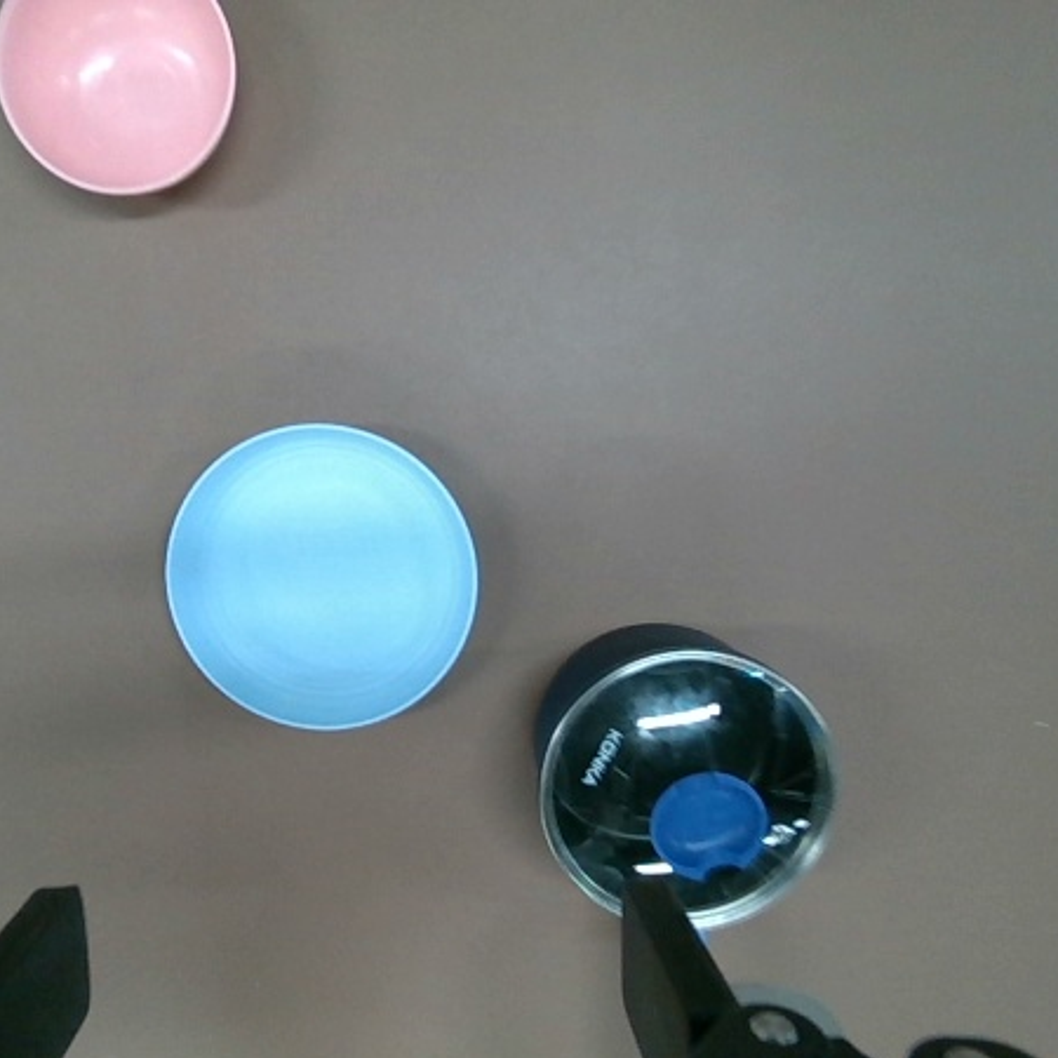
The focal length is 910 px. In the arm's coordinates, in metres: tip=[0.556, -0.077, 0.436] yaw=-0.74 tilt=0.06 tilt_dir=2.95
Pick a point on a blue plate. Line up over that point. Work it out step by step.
Blue plate: at (323, 558)
Spot straight below the gripper: (427, 559)
Offset right in the image: about -0.069 m
Offset up in the image: about 0.001 m
Image right, in the arm's axes = (cos(yaw), sin(yaw)) = (cos(-0.74), sin(-0.74)) = (0.738, -0.674)
Image up, in the arm's axes = (-sin(yaw), cos(yaw)) = (0.674, 0.738)
Move = offset right * image right + offset up * image up = -0.069 * (0.738, -0.674) + 0.001 * (0.674, 0.738) = (-0.050, 0.047) m
New position = tip + move = (0.556, -0.077) + (-0.050, 0.047) = (0.506, -0.030) m
Distance to move = sqrt((-0.050)^2 + 0.047^2) = 0.069 m
Lined up before moving (within 0.02 m)? 0.069 >= 0.02, so no
